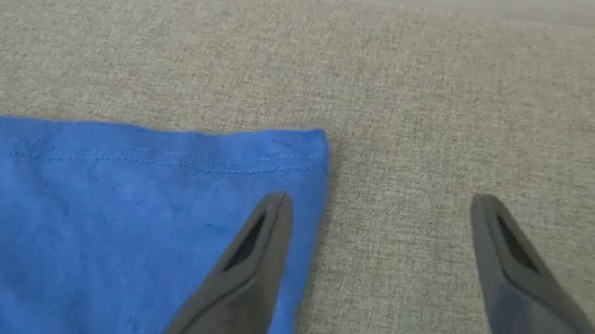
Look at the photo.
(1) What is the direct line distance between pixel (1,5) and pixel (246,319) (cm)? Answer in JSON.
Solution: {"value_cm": 23.3}
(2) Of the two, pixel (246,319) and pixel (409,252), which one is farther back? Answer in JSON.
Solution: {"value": "pixel (409,252)"}
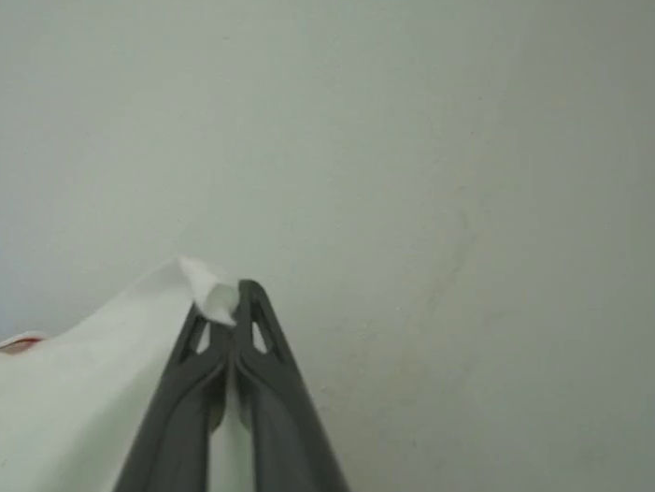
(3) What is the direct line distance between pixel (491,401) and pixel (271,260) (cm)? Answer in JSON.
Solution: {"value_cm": 12.6}
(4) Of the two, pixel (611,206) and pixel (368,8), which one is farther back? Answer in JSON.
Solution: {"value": "pixel (611,206)"}
